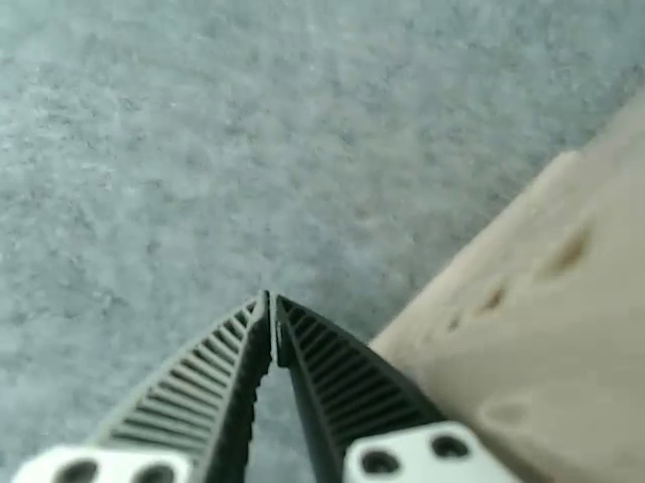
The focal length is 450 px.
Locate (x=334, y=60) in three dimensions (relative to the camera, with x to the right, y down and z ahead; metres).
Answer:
(0.006, -0.088, 0.219)

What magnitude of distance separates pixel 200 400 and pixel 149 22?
0.211 meters

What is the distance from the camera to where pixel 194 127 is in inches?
8.05

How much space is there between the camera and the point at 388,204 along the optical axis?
0.616 feet

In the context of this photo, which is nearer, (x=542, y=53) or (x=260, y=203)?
(x=260, y=203)

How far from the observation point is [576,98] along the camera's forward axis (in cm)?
21.0

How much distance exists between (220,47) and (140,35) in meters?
0.041

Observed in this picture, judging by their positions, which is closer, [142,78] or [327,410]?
[327,410]

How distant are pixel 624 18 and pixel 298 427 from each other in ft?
0.829

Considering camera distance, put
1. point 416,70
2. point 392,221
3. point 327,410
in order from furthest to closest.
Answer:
point 416,70, point 392,221, point 327,410

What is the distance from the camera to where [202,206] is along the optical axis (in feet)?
0.618

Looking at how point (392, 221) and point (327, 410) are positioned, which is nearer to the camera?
point (327, 410)

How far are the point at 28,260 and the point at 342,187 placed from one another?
128mm

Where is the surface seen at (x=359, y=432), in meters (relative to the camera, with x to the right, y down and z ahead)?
(0.007, 0.033, 0.081)

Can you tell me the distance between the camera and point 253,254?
180mm

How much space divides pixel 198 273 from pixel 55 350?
0.186ft

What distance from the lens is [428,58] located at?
0.220 m

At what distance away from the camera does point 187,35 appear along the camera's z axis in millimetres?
227

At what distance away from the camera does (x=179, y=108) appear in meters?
0.209

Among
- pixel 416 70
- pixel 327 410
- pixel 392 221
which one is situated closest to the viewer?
pixel 327 410

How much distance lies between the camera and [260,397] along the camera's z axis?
0.159 meters

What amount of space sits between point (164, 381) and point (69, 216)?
12.6 cm

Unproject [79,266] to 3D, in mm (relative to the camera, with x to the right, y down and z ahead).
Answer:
(-95, 9, 179)
